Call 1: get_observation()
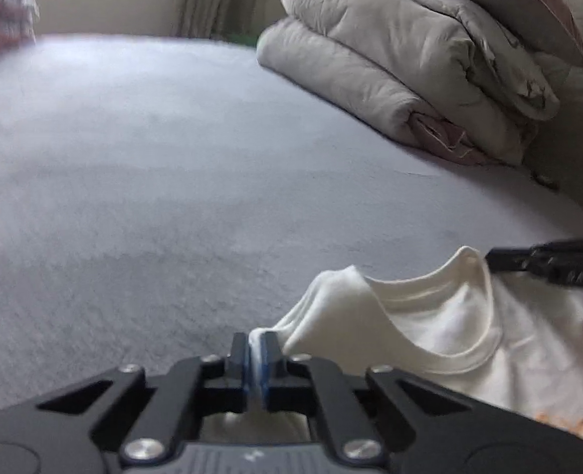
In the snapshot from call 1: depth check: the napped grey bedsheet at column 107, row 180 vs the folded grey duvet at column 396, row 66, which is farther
the folded grey duvet

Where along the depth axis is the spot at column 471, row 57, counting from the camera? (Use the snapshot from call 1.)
about 486 mm

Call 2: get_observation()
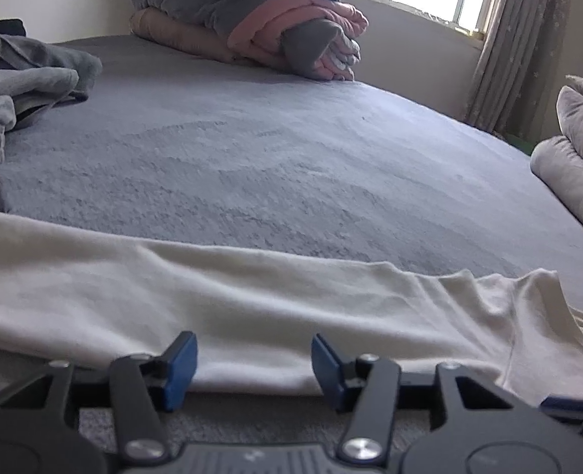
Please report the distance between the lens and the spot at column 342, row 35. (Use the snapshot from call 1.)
about 680 mm

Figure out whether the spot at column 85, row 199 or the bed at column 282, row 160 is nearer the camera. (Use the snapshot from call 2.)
the spot at column 85, row 199

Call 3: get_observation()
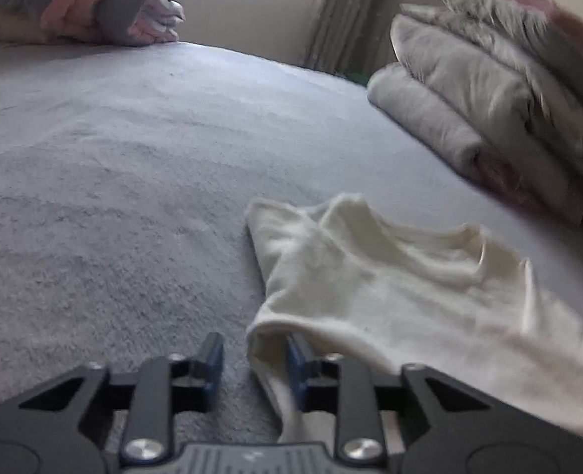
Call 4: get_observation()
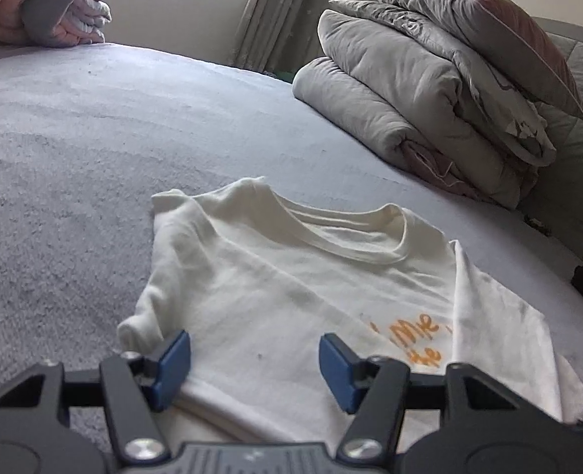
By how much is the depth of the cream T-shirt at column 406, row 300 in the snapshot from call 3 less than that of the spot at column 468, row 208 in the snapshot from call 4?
393 mm

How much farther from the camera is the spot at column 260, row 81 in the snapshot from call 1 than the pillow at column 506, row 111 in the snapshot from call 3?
168 mm

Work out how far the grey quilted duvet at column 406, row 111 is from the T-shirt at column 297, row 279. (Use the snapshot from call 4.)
about 565 mm

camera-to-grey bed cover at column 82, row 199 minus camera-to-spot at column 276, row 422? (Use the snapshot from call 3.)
about 85 mm

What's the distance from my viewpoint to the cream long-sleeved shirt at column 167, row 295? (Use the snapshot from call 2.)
about 184 mm

